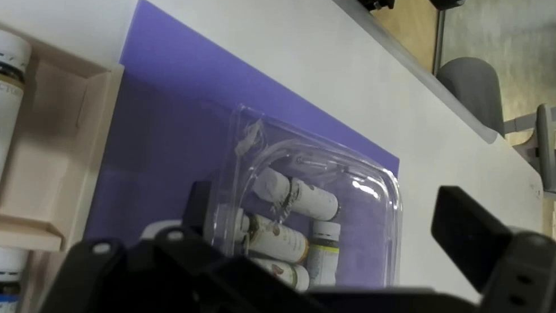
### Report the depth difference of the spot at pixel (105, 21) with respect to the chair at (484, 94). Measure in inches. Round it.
-54 inches

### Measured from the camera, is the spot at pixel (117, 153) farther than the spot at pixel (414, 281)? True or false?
False

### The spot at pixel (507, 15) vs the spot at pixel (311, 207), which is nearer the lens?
The spot at pixel (311, 207)

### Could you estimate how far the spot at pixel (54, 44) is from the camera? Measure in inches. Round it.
7 inches

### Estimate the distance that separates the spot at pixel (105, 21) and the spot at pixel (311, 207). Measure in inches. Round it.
8 inches

